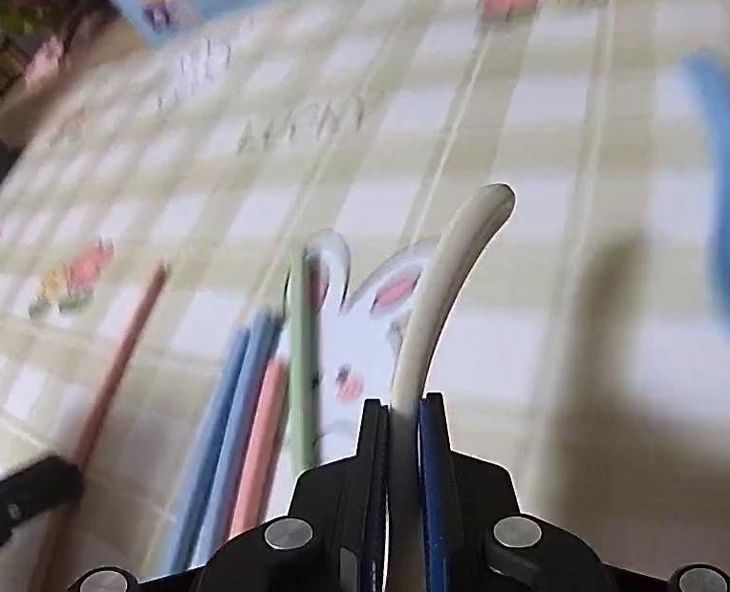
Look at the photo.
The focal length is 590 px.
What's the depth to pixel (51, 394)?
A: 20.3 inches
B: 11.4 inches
B
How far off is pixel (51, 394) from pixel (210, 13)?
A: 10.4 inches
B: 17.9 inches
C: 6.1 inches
B
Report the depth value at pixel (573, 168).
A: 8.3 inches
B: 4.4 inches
A
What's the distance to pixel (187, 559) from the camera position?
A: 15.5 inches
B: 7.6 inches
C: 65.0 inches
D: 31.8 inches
B
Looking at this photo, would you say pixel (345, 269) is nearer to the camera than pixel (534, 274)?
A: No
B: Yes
A
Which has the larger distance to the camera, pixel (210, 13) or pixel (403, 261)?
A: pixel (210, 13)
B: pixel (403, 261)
A
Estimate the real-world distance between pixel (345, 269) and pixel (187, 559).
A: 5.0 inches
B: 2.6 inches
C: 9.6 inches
A
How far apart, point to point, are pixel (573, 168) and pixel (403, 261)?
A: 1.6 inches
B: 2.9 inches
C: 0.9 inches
B
